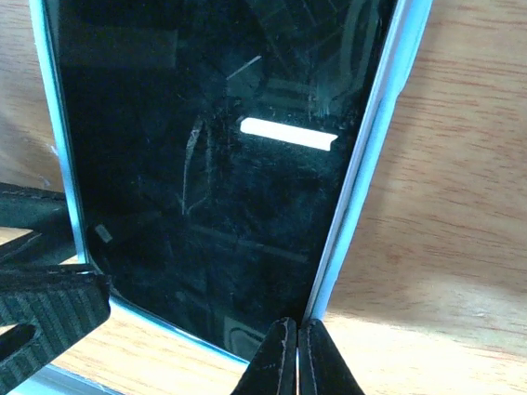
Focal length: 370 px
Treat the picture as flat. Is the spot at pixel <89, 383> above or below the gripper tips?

below

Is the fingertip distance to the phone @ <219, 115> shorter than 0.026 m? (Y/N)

N

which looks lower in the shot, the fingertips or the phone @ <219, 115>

the fingertips

